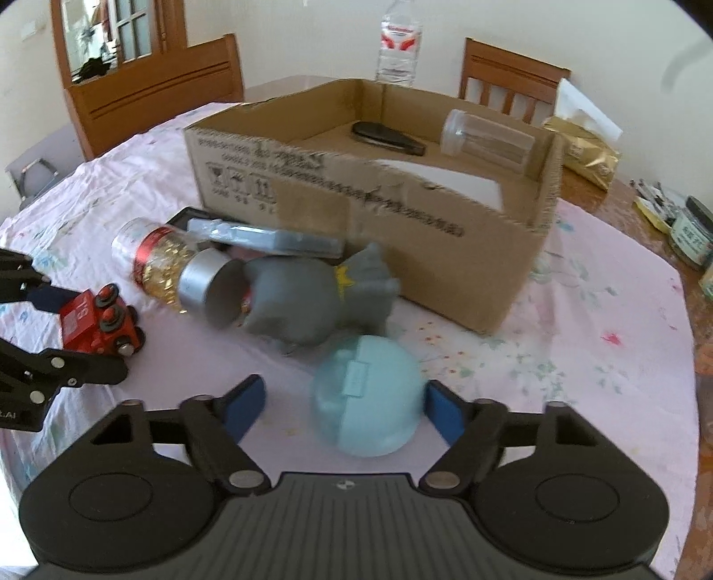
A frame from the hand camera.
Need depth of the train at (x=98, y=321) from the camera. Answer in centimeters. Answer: 15 centimeters.
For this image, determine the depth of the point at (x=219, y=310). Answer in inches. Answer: 6 inches.
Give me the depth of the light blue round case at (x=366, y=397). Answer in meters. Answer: 0.12 meters.
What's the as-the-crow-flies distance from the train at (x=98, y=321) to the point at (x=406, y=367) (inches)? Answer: 6 inches.
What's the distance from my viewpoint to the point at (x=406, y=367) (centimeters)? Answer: 13 centimeters.
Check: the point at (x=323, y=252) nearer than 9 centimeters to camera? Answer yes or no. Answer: No.
